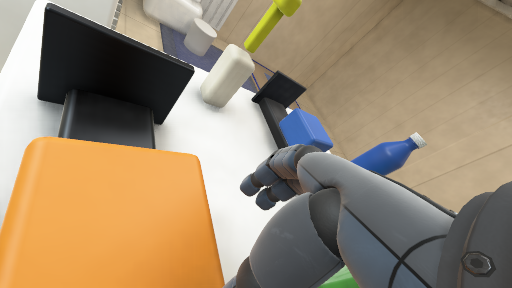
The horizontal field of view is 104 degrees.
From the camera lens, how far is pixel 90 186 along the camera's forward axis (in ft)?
0.352

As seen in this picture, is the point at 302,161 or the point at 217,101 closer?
the point at 302,161

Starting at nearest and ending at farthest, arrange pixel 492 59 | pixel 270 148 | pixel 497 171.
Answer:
pixel 270 148, pixel 497 171, pixel 492 59

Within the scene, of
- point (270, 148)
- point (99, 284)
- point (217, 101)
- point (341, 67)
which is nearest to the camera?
point (99, 284)

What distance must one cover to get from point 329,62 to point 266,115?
4245 millimetres

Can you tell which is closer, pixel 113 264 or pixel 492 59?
pixel 113 264

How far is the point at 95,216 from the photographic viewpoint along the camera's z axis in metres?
0.101

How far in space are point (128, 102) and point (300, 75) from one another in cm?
431.8

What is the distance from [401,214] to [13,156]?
26.0cm

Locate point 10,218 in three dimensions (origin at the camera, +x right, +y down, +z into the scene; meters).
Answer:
(-0.103, 0.031, 0.085)

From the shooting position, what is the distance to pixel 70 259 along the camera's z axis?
0.287 ft

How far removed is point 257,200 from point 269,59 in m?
3.775

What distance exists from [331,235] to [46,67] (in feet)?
0.838

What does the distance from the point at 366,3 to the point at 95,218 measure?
4.376m

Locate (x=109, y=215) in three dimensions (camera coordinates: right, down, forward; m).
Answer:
(-0.076, 0.037, 0.105)

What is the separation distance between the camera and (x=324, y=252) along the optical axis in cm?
6.3

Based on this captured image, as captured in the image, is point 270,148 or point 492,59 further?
point 492,59

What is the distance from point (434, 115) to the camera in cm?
294.2

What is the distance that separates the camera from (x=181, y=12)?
2067 mm

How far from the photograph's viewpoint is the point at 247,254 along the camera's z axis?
0.252 meters

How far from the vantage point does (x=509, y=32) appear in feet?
8.344

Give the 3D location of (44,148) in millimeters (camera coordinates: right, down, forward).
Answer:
(-109, 2, 104)

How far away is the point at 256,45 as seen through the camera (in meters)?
0.322
